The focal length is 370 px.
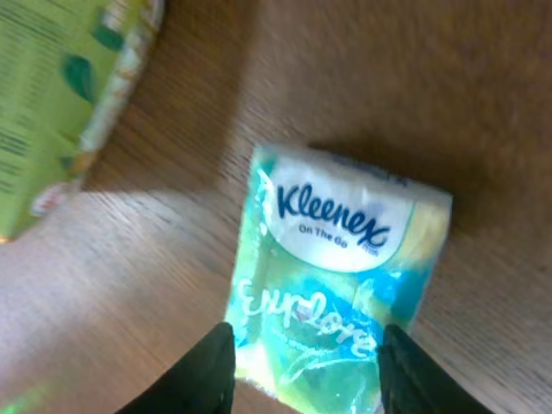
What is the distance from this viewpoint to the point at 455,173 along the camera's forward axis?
103 millimetres

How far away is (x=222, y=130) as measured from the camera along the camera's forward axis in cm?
13.6

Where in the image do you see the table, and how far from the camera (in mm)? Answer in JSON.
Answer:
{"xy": [539, 137], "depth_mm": 92}

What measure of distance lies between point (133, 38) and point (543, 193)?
0.128m

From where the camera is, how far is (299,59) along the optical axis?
0.117 meters

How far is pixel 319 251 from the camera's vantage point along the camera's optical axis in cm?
9.3

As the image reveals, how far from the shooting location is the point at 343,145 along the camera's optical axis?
0.117 m

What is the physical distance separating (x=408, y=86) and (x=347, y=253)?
2.07 inches

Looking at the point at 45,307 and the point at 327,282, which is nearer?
the point at 327,282

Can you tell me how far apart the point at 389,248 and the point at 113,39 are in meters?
0.100

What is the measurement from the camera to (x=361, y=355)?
9.4cm

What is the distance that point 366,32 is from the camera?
0.350ft

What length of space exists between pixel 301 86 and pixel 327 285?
0.064 m

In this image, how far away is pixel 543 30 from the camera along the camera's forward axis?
87 millimetres

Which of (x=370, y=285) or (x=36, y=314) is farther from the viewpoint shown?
(x=36, y=314)

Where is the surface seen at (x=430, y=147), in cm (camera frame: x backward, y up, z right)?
(-10.5, 1.7, 4.5)

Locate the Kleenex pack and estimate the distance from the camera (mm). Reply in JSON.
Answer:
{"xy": [332, 276], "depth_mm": 93}

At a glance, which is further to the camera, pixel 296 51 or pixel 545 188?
pixel 296 51

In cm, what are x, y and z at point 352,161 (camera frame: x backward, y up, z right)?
(-10.2, 1.3, 2.1)

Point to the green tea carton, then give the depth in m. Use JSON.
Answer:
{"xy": [21, 104], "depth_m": 0.113}
